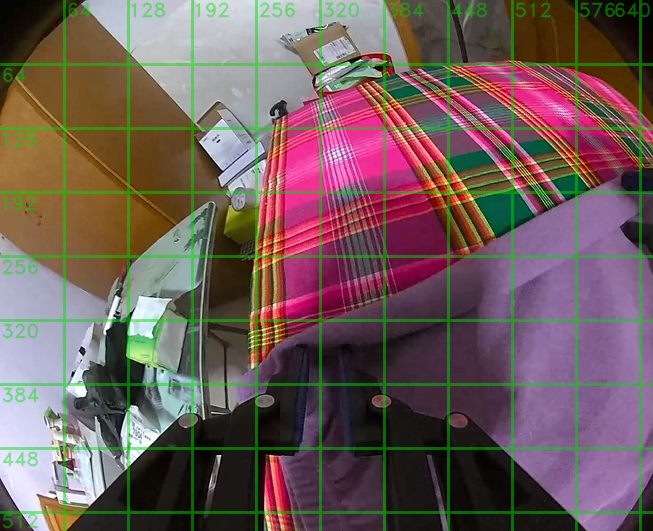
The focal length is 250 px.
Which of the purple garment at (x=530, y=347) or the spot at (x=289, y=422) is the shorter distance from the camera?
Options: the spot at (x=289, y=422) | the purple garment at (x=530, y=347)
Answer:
the spot at (x=289, y=422)
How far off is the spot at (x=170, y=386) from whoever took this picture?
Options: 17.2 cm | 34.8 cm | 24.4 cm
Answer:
34.8 cm
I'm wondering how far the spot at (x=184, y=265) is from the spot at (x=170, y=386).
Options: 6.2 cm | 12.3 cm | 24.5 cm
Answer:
24.5 cm
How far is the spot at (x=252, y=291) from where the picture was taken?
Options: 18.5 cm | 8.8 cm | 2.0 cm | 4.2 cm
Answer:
18.5 cm
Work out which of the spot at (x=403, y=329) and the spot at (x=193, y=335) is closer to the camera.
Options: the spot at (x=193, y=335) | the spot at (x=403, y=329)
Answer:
the spot at (x=403, y=329)
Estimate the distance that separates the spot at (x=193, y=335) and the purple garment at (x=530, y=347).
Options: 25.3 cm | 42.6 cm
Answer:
42.6 cm
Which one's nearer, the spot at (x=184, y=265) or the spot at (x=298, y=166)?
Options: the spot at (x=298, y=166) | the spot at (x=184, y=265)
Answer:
the spot at (x=298, y=166)
